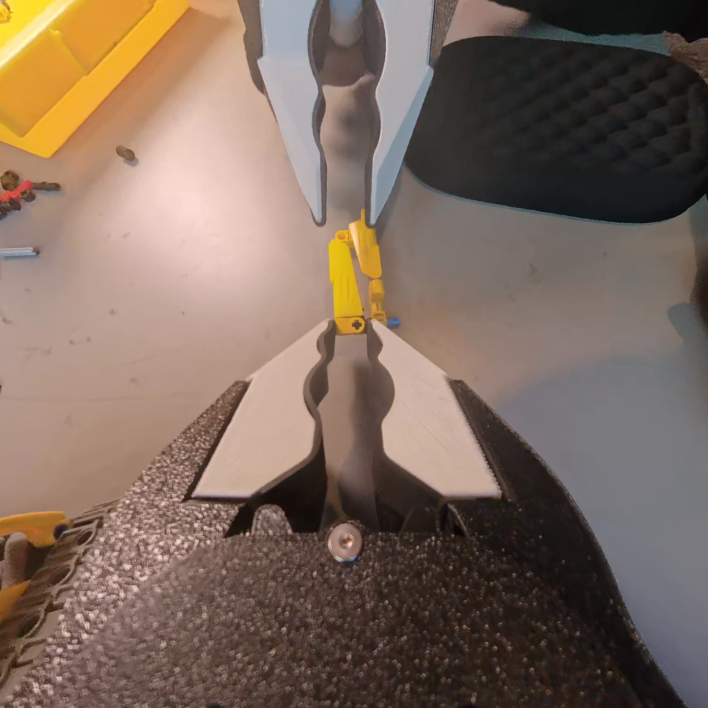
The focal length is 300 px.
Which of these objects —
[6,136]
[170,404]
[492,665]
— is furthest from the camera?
[6,136]

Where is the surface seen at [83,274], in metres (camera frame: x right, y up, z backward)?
(-0.169, 0.050, -0.185)

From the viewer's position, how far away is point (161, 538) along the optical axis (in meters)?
0.06

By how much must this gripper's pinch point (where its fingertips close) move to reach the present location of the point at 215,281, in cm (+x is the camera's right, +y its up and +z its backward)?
(-8.4, 3.0, -2.8)

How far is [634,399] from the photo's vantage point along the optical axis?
150 millimetres

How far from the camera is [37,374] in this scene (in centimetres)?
16.8

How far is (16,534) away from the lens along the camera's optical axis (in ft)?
0.35

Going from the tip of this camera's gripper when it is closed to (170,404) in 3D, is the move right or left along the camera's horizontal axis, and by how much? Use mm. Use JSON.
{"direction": "left", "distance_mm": 99}

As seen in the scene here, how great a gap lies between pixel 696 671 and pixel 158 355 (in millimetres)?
282

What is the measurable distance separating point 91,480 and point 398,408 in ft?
0.55

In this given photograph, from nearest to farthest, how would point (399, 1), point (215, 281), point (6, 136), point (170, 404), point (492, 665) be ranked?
1. point (492, 665)
2. point (399, 1)
3. point (170, 404)
4. point (215, 281)
5. point (6, 136)

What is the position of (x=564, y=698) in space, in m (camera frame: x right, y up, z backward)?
(0.026, -0.043, -0.037)

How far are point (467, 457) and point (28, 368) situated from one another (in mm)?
234

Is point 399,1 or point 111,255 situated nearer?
point 399,1

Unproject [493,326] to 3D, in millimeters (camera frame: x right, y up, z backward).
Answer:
(77, 15, -165)

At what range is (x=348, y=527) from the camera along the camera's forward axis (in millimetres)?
57

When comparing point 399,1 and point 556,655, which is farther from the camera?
point 399,1

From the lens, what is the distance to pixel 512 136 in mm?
176

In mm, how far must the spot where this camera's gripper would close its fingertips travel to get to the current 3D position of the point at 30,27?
259

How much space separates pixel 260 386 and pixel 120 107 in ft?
0.92

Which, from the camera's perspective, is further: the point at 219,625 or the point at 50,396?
the point at 50,396

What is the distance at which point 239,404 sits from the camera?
0.283 feet

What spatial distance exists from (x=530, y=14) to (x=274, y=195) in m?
0.25

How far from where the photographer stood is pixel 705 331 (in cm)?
15.8

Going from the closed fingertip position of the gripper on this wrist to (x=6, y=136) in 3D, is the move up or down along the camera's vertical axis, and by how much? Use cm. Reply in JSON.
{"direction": "up", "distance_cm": 13.6}

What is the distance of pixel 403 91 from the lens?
12.4cm

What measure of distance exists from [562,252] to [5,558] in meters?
0.29
